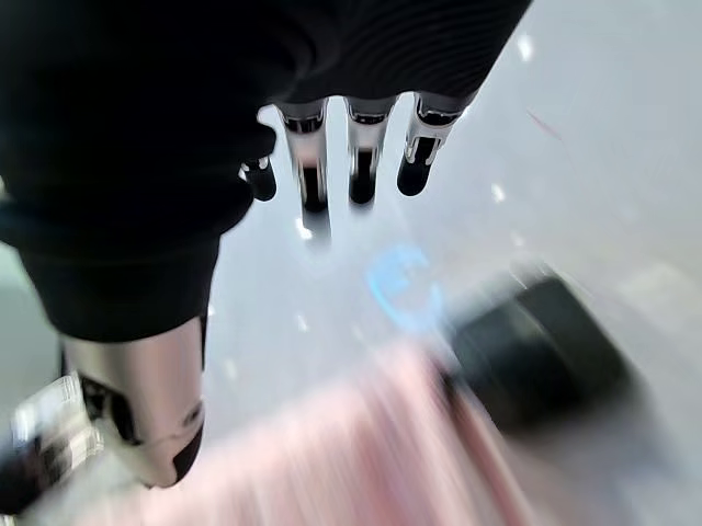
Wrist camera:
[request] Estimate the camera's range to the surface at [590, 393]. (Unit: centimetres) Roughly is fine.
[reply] I'd estimate 17 cm.
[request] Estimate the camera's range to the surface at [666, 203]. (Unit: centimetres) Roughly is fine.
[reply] I'd estimate 21 cm.
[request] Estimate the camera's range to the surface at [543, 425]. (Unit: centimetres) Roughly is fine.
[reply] I'd estimate 17 cm.
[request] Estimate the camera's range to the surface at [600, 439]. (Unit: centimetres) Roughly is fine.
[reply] I'd estimate 19 cm.
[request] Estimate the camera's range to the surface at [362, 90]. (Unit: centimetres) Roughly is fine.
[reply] I'd estimate 9 cm.
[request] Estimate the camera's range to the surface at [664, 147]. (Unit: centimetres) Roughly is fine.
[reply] I'd estimate 21 cm.
